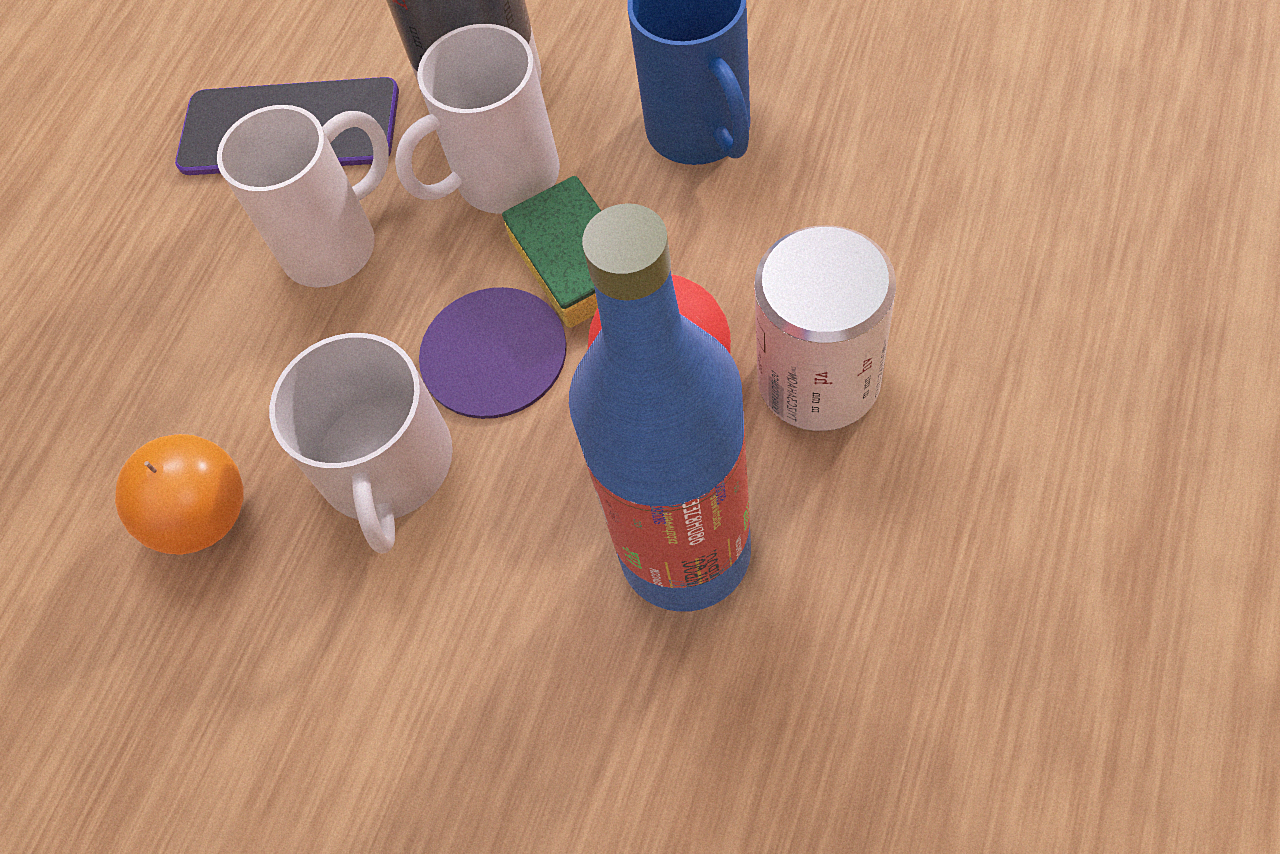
[INFO] the mug at pixel [486, 139] range from camera (centimeters): 75
[INFO] distance between the coaster at pixel [492, 353] and the sponge at pixel [557, 246] (centimeters): 8
[INFO] distance from camera to the coaster at pixel [492, 353] (centimeters): 76
[INFO] point [682, 24] depth (centimeters): 79
[INFO] point [548, 378] vs point [738, 495] nearer: point [738, 495]
[INFO] depth at point [796, 293] (centimeters): 63
